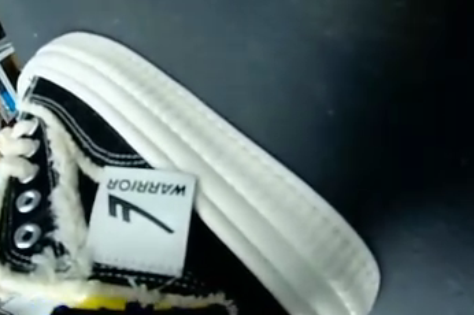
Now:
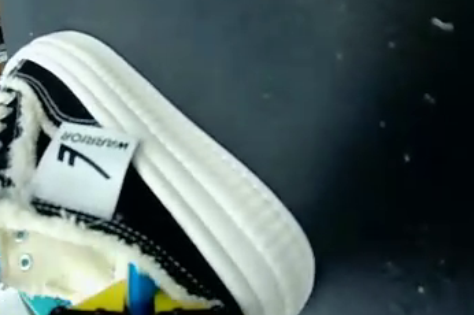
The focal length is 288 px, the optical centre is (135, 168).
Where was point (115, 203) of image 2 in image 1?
[183, 259]
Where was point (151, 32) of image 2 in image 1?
[182, 37]
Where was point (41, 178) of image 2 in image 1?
[96, 239]
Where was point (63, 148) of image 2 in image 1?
[113, 200]
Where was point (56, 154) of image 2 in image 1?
[107, 207]
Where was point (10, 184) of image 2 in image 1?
[63, 251]
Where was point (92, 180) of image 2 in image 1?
[154, 236]
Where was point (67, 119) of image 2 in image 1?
[106, 155]
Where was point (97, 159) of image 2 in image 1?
[155, 210]
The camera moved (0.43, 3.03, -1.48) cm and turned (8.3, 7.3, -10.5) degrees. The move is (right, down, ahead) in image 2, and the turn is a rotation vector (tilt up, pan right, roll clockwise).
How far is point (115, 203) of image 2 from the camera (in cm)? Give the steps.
Same point in image 1: (183, 259)
Lens distortion: small
Without the rotation = (183, 259) rotated by (-8.3, -7.3, 10.5) degrees = (126, 310)
Disparity in y = 310 - 203 = 107 px
Pixels from centre = 310 - 168 = 142 px
Depth = (focal length * move down - pixels from centre * move ahead) / disparity = (288 * 3.03 - 142 * (-1.48)) / 107 = (872.64 - (-210.16)) / 107 = 1082.8 / 107 = 10.1 cm
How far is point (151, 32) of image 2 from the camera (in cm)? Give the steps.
Same point in image 1: (182, 37)
Lens distortion: too large to triangulate
Depth by eye ≈ 11.9 cm
